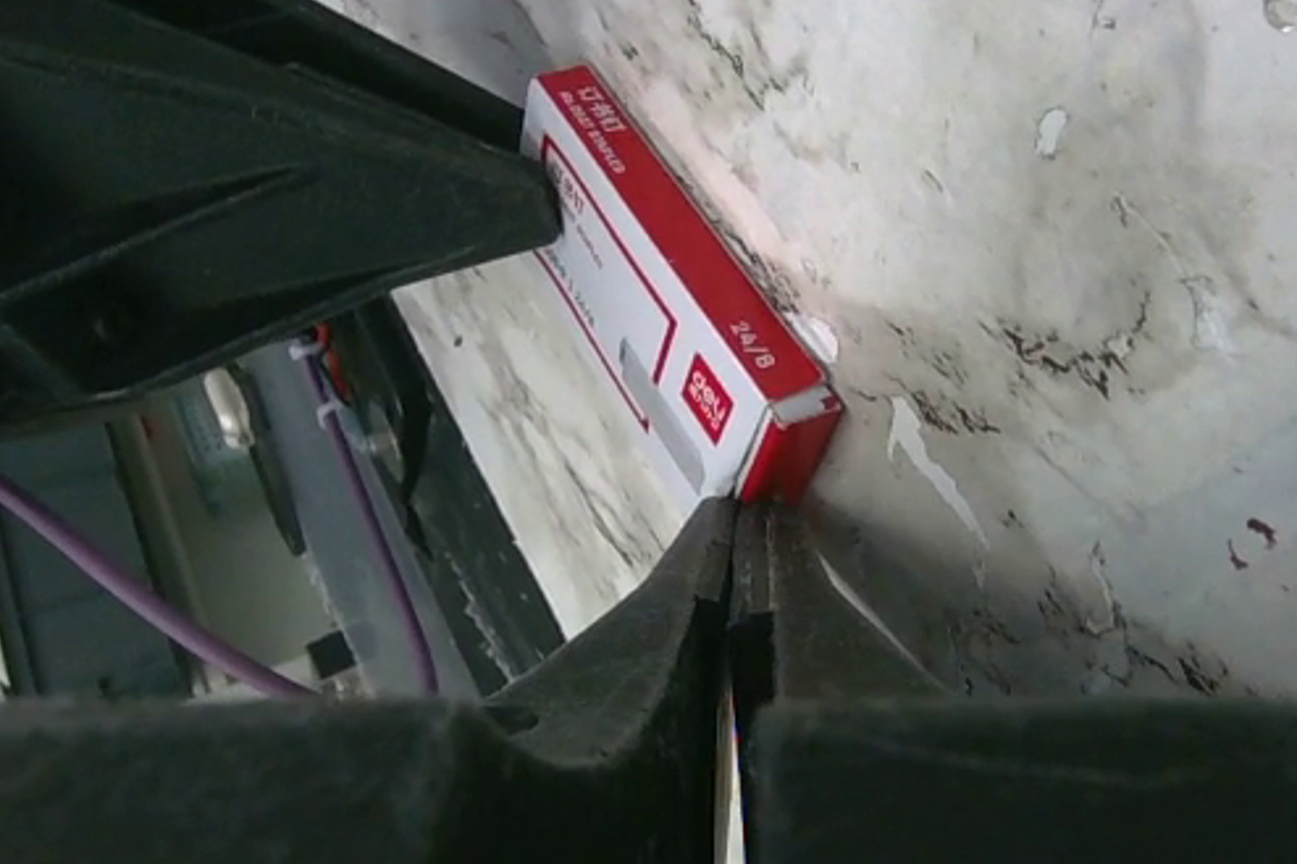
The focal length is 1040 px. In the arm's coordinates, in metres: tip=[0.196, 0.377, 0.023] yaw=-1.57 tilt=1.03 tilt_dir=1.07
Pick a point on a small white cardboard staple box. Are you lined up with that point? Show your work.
Small white cardboard staple box: pixel (736, 408)
Spot straight below the gripper: (785, 495)
Error right in the picture ~ 0.003 m
Error up in the picture ~ 0.019 m
Picture right, in the arm's axes = (cos(yaw), sin(yaw)) = (cos(-1.57), sin(-1.57)) = (0.001, -1.000)
Picture up, in the arm's axes = (-sin(yaw), cos(yaw)) = (1.000, 0.001)
Move = error right * picture right + error up * picture up = 0.003 * (0.001, -1.000) + 0.019 * (1.000, 0.001) = (0.019, -0.003) m
Target = tip + move = (0.196, 0.377) + (0.019, -0.003) = (0.215, 0.374) m
Length of the move = sqrt(0.019**2 + (-0.003)**2) = 0.019 m
Lined up (within 0.02 m)? 0.019 < 0.02, so yes
